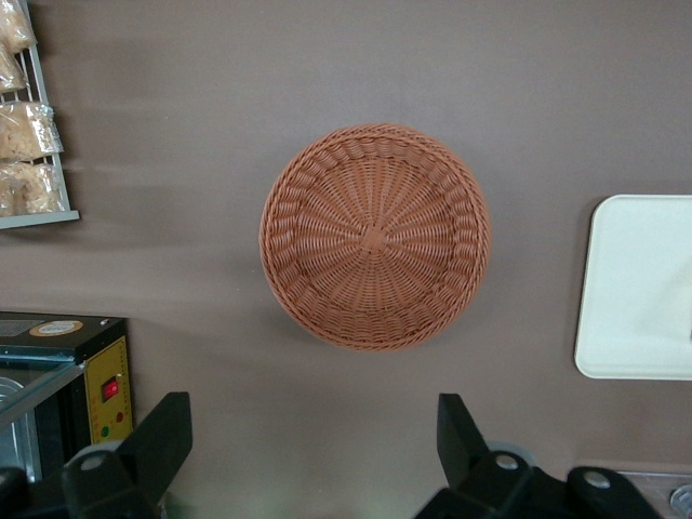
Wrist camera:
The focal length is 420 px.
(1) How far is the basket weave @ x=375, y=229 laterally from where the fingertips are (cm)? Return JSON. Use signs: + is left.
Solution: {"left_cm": -5.1}
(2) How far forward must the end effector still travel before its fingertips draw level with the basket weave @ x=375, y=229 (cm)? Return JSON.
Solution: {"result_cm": 42.2}
